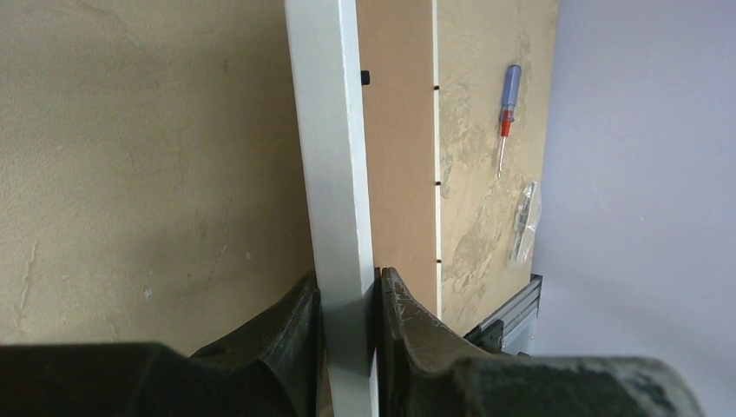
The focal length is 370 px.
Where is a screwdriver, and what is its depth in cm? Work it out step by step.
Position in the image: (509, 95)
Edges: (498, 172), (514, 64)
Apparent size = √((514 − 498)² + (172 − 64)²) = 109 px
Physical size ≈ 15.8 cm
Distance = focal length × physical size / apparent size = 370 × 15.8 / 109 = 53.6 cm
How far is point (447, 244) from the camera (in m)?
0.503
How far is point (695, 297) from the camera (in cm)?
62.1
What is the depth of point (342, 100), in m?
0.103
